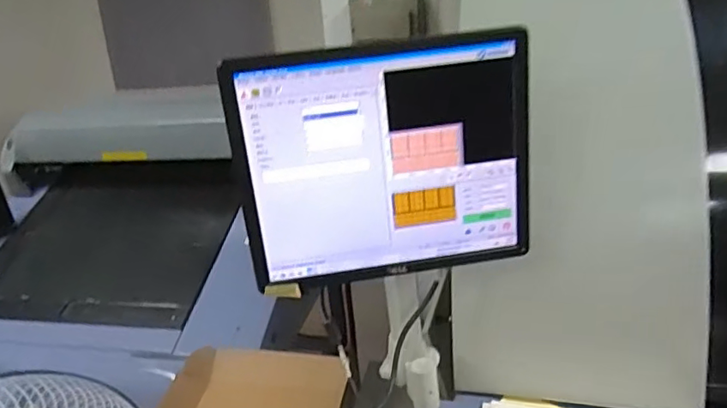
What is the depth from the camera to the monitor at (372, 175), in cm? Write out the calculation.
Edge pixels: (234, 171), (528, 136)
Physical span parallel to the image plane ≈ 37.8 cm
Apparent span = sqrt((528 - 234)^2 + (171 - 136)^2) = 296 px
Focal length ≈ 550 px
Distance = focal length * physical span / apparent span = 550 * 37.8 / 296 = 70.2 cm
